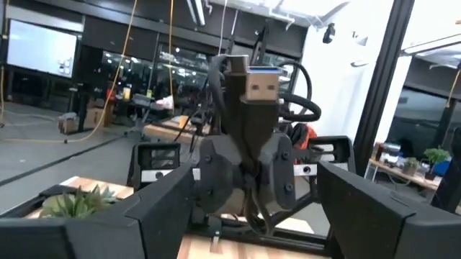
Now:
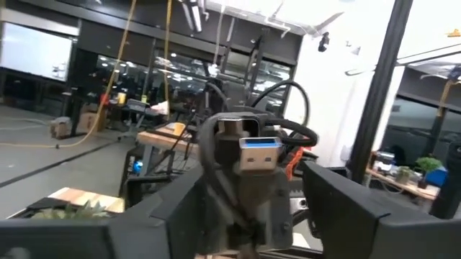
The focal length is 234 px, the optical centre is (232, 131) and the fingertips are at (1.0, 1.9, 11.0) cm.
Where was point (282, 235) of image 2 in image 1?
[284, 194]
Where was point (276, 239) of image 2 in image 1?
[279, 198]
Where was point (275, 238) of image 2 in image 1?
[278, 197]
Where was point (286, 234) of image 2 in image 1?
[288, 194]
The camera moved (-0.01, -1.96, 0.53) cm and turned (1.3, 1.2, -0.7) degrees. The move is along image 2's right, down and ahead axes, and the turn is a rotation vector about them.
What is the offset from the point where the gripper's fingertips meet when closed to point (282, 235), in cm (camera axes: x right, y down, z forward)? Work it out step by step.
Match in image 1: (284, 194)
Lens distortion: small
With the camera's turn undone = (284, 194) rotated by (-1.3, -1.2, 0.7) degrees = (278, 200)
Parallax in y = 200 - 235 = -35 px
Pixels from centre = 200 - 131 = 69 px
Depth = (focal length · move down - pixels from centre · move ahead) / parallax = (234 · (-1.96) - 69 · 0.53) / (-35) = (-458.64 - 36.57) / (-35) = -495.21 / (-35) = 14.1 cm
Right of the camera = (x - centre x) · depth / focal length = (282 - 232) · 14.1 / 234 = 3.0 cm
Down from the camera = (y - centre y) · depth / focal length = (235 - 131) · 14.1 / 234 = 6.3 cm
From the fingertips = (right, down, depth) - fingertips = (3.0, 6.3, 14.1) - (1.0, 1.9, 11.0) = (2.0, 4.4, 3.1) cm
Is that point where the fingertips would close? no
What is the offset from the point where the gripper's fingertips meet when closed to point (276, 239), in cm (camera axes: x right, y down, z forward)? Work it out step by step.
Match in image 1: (279, 198)
Lens distortion: small
With the camera's turn undone = (279, 198) rotated by (-1.3, -1.2, 0.7) degrees = (273, 204)
Parallax in y = 204 - 239 = -35 px
Pixels from centre = 204 - 131 = 73 px
Depth = (focal length · move down - pixels from centre · move ahead) / parallax = (234 · (-1.96) - 73 · 0.53) / (-35) = (-458.64 - 38.69) / (-35) = -497.33 / (-35) = 14.2 cm
Right of the camera = (x - centre x) · depth / focal length = (276 - 232) · 14.2 / 234 = 2.7 cm
Down from the camera = (y - centre y) · depth / focal length = (239 - 131) · 14.2 / 234 = 6.6 cm
From the fingertips = (right, down, depth) - fingertips = (2.7, 6.6, 14.2) - (1.0, 1.9, 11.0) = (1.7, 4.7, 3.2) cm
Is that point where the fingertips would close? no
